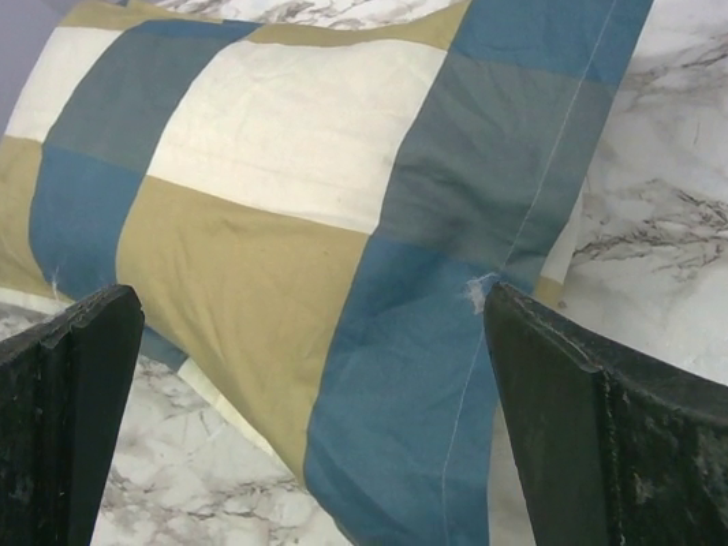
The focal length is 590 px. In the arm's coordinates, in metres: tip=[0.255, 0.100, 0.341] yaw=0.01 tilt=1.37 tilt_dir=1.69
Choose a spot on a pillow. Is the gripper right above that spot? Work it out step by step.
Pillow: pixel (301, 176)
Where the gripper would land: (559, 439)
Gap right in the picture ≈ -0.100 m
Gap up in the picture ≈ 0.144 m
Picture right, in the arm's axes = (cos(yaw), sin(yaw)) = (cos(0.01), sin(0.01)) = (1.000, 0.010)
Picture up, in the arm's axes = (-sin(yaw), cos(yaw)) = (-0.010, 1.000)
Move = gap right × picture right + gap up × picture up = -0.100 × (1.000, 0.010) + 0.144 × (-0.010, 1.000) = (-0.101, 0.143) m
Goal = tip + move = (0.255, 0.100) + (-0.101, 0.143) = (0.154, 0.243) m
Length of the move = √((-0.101)² + 0.143²) = 0.175 m
Lined up (within 0.02 m)? 0.175 ≥ 0.02, so no
